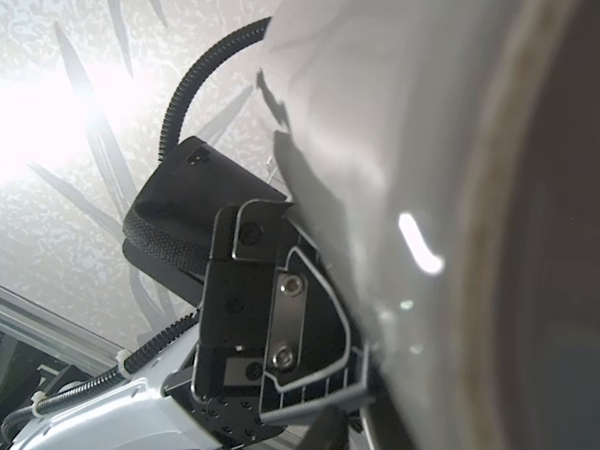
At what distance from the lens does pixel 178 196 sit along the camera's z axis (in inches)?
9.98

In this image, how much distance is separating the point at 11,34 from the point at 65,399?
0.49m

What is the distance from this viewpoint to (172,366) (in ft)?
1.10

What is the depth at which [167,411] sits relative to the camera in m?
0.33

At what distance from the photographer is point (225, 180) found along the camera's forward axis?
261 mm

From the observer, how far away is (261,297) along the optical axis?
187 mm

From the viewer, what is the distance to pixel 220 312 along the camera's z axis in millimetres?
190

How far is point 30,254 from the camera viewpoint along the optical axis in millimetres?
833

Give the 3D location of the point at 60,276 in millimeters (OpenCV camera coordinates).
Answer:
(-323, 58, 837)

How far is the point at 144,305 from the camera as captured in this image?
0.82 metres

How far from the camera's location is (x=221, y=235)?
7.34 inches

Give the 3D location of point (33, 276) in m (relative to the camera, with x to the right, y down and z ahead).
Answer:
(-0.360, 0.058, 0.847)

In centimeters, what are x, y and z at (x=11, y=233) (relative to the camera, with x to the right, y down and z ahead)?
(-38.0, -0.1, 82.5)
